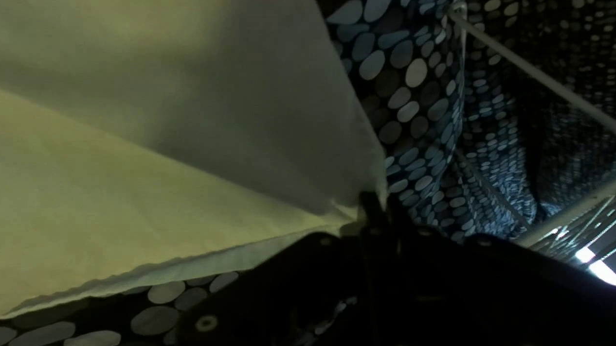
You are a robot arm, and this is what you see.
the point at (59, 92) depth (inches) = 5.7
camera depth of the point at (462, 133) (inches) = 17.1
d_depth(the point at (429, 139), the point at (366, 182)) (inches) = 6.8
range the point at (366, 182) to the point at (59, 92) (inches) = 5.4
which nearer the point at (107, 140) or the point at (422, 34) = point at (107, 140)
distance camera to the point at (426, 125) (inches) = 13.0
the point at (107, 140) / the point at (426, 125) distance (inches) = 10.3
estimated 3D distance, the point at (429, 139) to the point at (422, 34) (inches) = 4.8
